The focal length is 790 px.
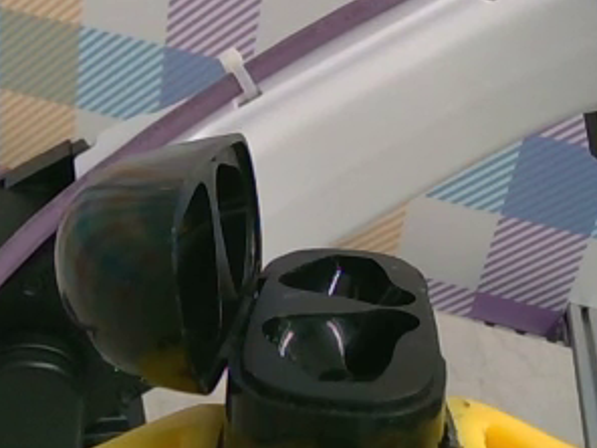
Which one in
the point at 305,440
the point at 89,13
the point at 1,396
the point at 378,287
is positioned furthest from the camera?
the point at 89,13

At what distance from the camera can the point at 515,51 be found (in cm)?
22.8

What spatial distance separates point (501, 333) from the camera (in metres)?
0.721

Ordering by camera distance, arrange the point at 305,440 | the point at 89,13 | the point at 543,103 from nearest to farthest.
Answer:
the point at 305,440 → the point at 543,103 → the point at 89,13

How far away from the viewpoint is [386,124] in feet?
0.756

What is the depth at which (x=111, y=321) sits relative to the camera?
0.222 feet

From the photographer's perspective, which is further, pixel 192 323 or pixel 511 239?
pixel 511 239

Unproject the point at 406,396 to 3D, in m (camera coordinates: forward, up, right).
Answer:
(0.065, -0.014, 0.009)

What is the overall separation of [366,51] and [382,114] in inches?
0.75

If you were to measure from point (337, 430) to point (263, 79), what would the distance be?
185 mm

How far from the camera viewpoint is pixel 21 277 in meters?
0.217

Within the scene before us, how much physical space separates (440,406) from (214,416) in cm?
2.8

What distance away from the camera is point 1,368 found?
0.213 meters

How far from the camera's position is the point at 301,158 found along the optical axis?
22.9 centimetres

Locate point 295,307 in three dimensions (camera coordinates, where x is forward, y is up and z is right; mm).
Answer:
(81, -8, 0)

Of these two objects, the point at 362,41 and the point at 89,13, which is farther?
the point at 89,13

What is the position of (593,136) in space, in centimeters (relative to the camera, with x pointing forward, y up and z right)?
(32.4, 3.7, 12.3)

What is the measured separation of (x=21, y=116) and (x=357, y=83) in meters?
0.688

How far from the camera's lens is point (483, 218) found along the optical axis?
766 millimetres

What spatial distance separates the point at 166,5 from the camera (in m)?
0.742

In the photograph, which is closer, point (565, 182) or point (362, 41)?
point (362, 41)
